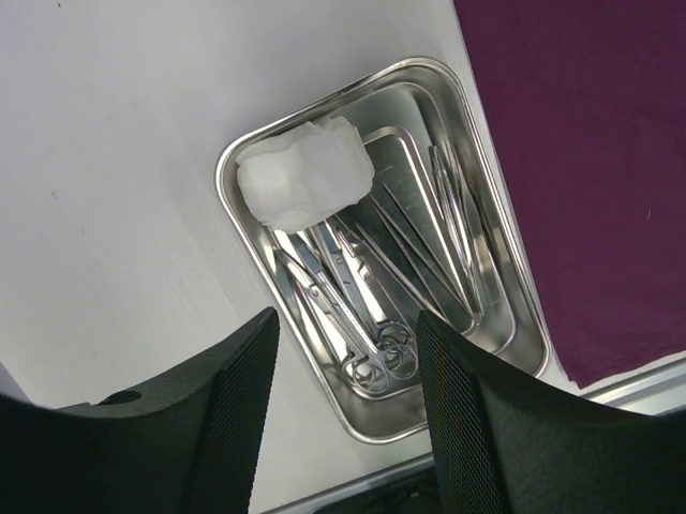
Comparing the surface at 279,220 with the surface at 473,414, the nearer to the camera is the surface at 473,414.
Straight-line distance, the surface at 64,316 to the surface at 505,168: 35.0 cm.
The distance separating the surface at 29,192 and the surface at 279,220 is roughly 18.8 cm.
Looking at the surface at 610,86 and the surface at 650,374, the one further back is the surface at 650,374.
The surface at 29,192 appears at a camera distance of 29.4 cm.
